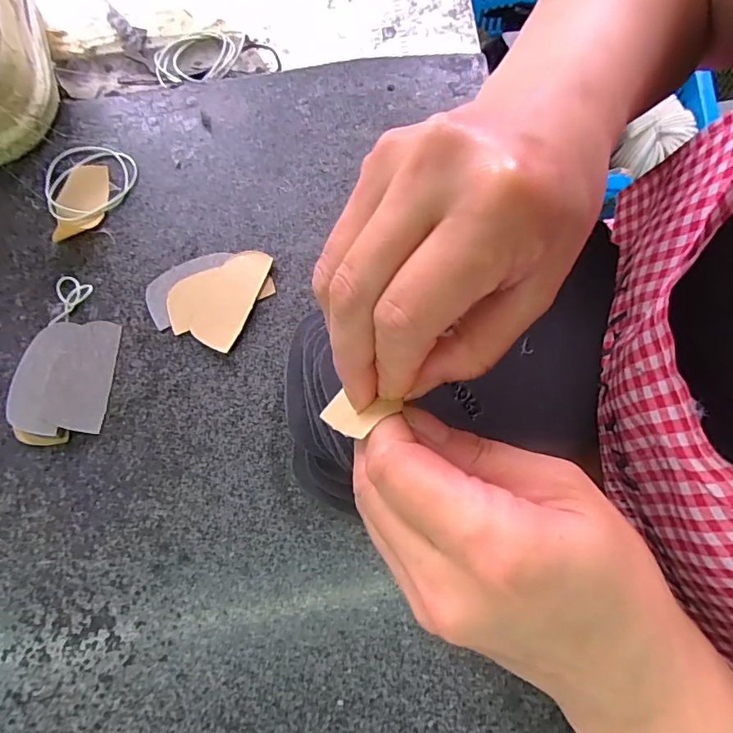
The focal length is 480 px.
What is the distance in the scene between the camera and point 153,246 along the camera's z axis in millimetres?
326

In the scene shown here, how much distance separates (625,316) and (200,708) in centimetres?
30.3

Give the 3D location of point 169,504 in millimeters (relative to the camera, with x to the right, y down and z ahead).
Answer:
(-118, 83, 287)

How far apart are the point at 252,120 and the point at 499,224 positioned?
288mm

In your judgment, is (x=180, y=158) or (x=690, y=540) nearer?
(x=690, y=540)

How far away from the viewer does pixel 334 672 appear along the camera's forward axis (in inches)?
10.40

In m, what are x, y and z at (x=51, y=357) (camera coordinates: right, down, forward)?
(-0.194, -0.005, 0.295)

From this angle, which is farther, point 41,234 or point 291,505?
point 41,234

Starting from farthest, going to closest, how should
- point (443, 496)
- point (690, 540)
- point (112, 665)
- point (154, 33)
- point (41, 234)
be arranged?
point (154, 33)
point (41, 234)
point (112, 665)
point (690, 540)
point (443, 496)

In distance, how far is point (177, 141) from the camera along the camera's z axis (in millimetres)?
343

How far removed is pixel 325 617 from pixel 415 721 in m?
0.071

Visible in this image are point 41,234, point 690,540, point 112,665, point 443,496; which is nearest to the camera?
point 443,496

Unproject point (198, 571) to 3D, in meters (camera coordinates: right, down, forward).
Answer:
(-0.098, 0.119, 0.279)

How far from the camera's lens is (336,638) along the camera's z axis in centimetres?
26.9

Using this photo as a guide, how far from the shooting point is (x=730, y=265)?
0.597 ft

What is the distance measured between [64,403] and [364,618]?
0.220m

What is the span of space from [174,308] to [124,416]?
0.075m

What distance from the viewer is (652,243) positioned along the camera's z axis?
0.220m

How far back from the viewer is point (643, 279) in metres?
0.217

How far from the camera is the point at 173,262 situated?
32.3cm

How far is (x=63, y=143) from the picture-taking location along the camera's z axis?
347mm

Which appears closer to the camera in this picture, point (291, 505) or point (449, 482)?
point (449, 482)

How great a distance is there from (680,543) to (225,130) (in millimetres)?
365
